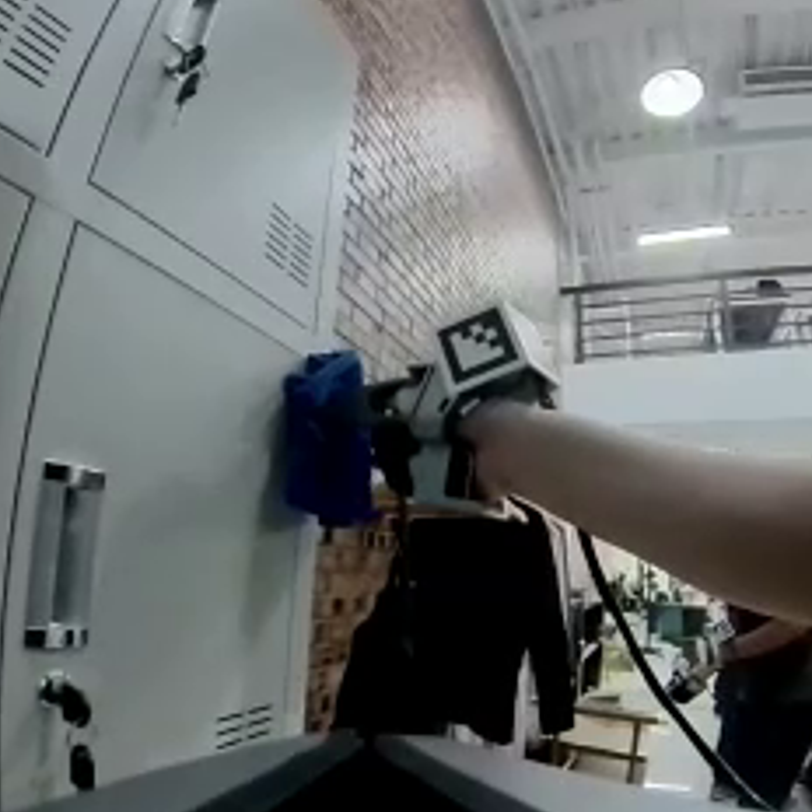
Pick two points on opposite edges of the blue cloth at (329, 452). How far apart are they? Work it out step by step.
Real size ≈ 15.3 cm
Edge pixels: (329, 355), (329, 526)
Apparent size = 526 - 355 = 171 px
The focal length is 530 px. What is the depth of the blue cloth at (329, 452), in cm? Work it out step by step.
Depth = focal length × real size / apparent size = 530 × 15.3 / 171 = 47.4 cm
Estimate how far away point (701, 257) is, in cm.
462.2
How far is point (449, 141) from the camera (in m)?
2.243
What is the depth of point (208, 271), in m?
0.380
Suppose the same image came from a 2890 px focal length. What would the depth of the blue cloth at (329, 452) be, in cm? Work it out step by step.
Depth = focal length × real size / apparent size = 2890 × 15.3 / 171 = 258.6 cm
